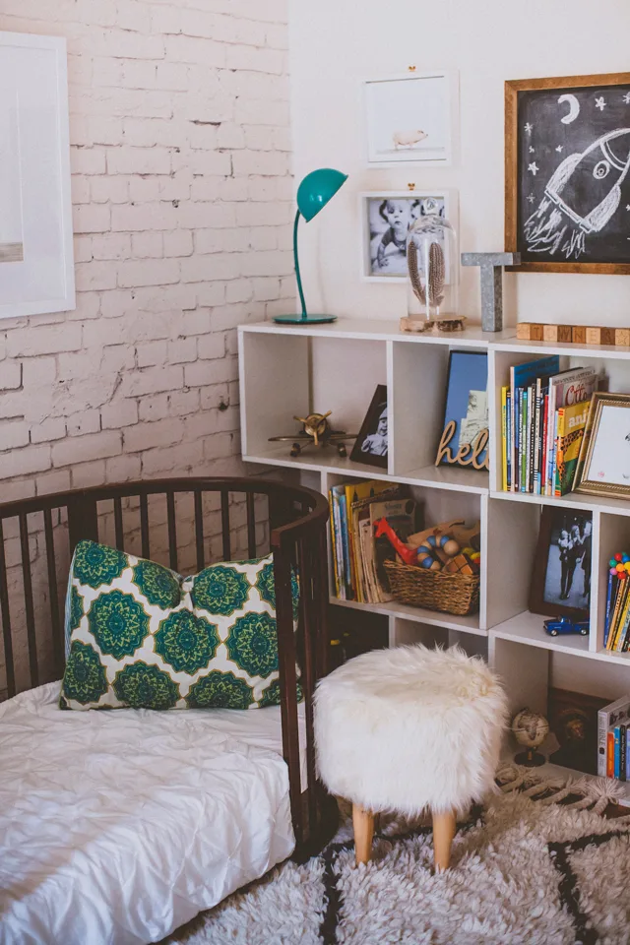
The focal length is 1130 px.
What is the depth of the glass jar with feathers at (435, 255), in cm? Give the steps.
Edges: (432, 198), (432, 327)
Actual size: about 31.7 cm
Size in the image = 327 - 198 = 129 px
Depth = focal length * actual size / size in the image = 1130 * 31.7 / 129 = 277.7 cm
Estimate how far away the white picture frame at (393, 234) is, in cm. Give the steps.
Edges: (361, 225), (456, 225)
Actual size: about 25.3 cm
Size in the image = 456 - 361 = 95 px
Depth = focal length * actual size / size in the image = 1130 * 25.3 / 95 = 300.9 cm
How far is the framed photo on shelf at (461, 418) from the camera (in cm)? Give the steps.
Edges: (473, 351), (461, 467)
Actual size: about 29.4 cm
Size in the image = sqrt((473 - 461)^2 + (467 - 351)^2) = 117 px
Depth = focal length * actual size / size in the image = 1130 * 29.4 / 117 = 283.9 cm
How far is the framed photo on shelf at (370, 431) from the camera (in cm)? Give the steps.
Edges: (378, 384), (378, 467)
Actual size: about 21.7 cm
Size in the image = 467 - 384 = 83 px
Depth = focal length * actual size / size in the image = 1130 * 21.7 / 83 = 295.4 cm
